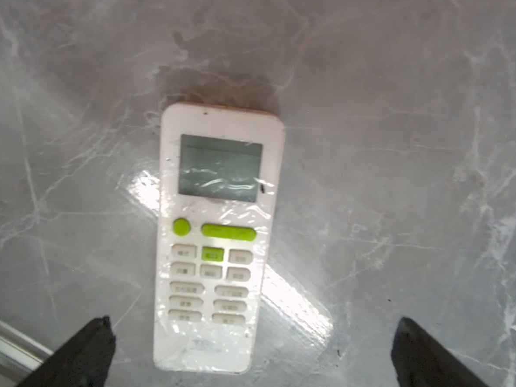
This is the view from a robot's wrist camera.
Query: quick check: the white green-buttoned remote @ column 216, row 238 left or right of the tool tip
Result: left
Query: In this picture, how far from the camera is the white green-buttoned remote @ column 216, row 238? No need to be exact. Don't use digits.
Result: fourteen centimetres
